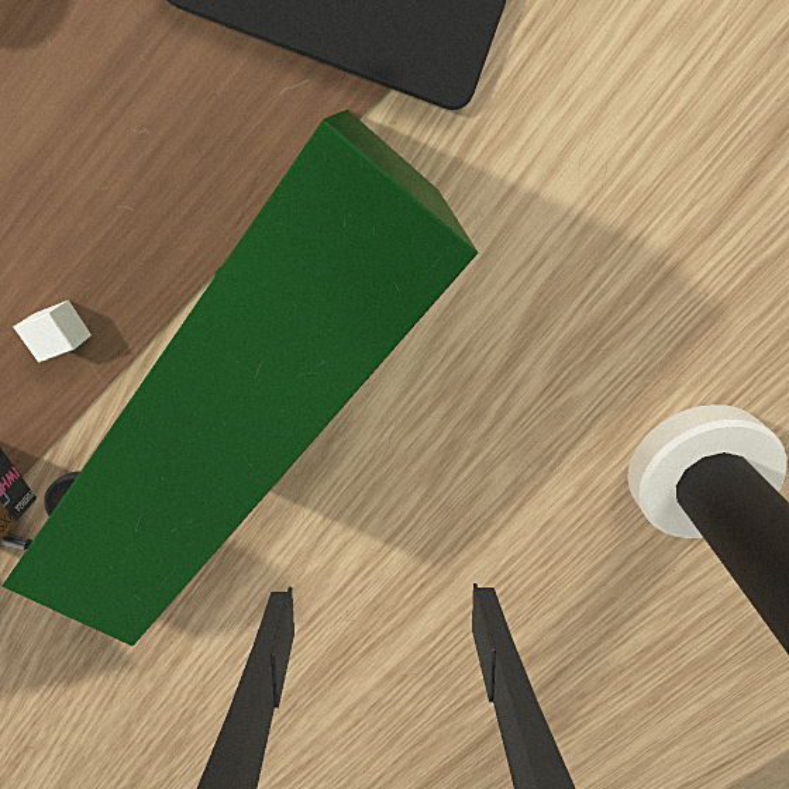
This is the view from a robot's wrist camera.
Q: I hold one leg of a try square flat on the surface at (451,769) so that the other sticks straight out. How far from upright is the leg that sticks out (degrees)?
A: 0 deg.
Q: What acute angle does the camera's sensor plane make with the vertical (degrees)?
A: 63 deg.
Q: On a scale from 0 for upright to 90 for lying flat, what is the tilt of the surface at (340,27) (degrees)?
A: 90 deg.
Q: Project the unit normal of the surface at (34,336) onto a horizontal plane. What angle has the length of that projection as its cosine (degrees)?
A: 90 deg.
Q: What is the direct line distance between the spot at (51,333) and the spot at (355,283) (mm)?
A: 206 mm.
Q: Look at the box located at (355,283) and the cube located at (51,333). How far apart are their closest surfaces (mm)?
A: 42 mm.
